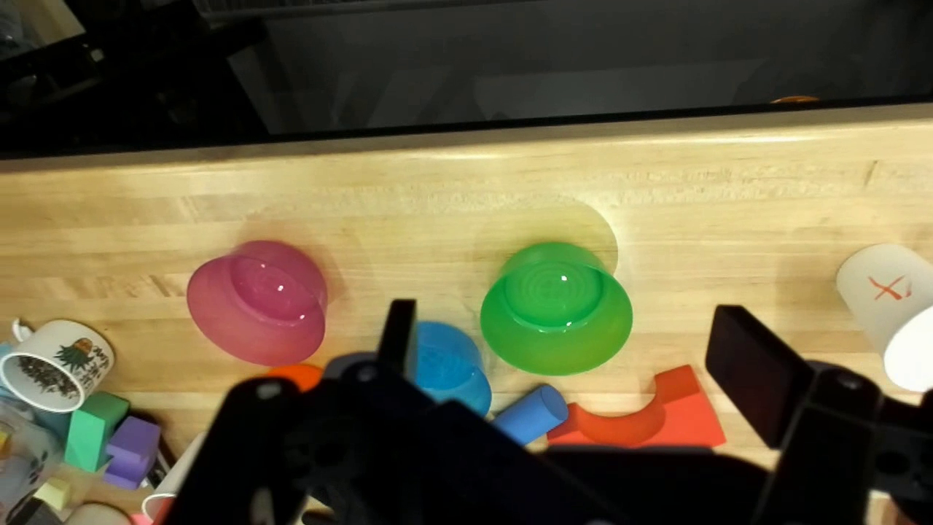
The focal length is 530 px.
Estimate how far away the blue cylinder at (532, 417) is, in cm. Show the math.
True size ≈ 4.1 cm
Endpoints: (519, 398), (544, 435)
Apparent size = √((544 − 519)² + (435 − 398)²) = 45 px
Depth = focal length × true size / apparent size = 530 × 4.1 / 45 = 48.3 cm
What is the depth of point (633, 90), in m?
1.336
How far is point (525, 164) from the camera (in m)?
0.402
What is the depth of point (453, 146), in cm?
40.4
